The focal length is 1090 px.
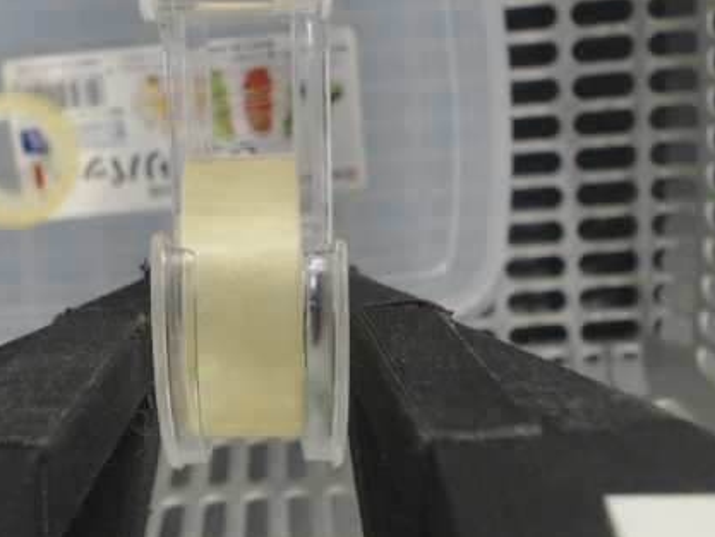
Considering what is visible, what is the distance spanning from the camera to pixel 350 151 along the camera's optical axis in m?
0.361

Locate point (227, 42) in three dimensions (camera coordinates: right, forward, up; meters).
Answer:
(-0.042, 0.350, 0.073)

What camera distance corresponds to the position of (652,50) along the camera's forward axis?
0.441 meters

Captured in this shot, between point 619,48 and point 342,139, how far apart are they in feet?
0.467

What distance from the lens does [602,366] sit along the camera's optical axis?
1.519 ft

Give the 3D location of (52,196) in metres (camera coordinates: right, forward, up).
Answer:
(-0.101, 0.354, 0.024)

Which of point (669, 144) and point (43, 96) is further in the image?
point (669, 144)

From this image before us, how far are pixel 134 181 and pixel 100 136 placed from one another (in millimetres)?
18

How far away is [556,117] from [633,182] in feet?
0.137

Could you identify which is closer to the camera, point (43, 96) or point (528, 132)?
point (43, 96)

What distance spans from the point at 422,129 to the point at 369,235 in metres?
0.040

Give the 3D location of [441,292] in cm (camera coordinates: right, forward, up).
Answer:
(2.9, 37.8, -0.8)

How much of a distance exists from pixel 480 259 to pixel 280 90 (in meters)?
0.089

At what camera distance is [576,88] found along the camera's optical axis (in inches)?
17.44

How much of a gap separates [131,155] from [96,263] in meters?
0.039

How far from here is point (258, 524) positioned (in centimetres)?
39.1

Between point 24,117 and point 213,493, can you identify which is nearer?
point 24,117

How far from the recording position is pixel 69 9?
34.4 cm

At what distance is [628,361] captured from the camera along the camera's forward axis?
46.5 centimetres

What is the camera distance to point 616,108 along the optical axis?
1.450 feet

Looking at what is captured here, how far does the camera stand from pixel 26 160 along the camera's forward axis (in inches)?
13.83
